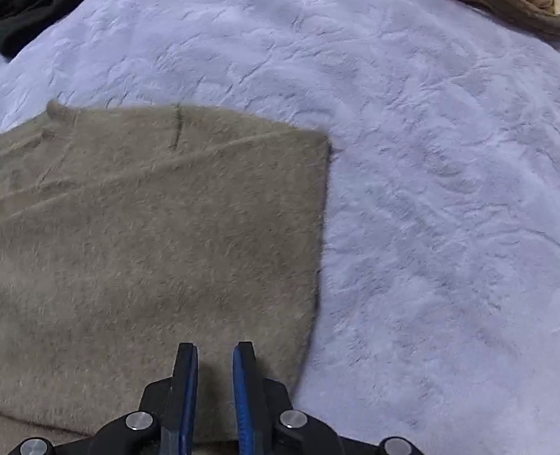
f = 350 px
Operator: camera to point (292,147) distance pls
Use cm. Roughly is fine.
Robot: 17
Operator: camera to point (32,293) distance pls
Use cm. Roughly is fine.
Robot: 15
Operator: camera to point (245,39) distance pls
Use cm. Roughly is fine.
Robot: 22
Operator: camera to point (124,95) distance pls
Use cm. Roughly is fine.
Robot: 21
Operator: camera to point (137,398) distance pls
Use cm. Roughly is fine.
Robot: 12
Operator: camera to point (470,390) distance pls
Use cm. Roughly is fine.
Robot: 11
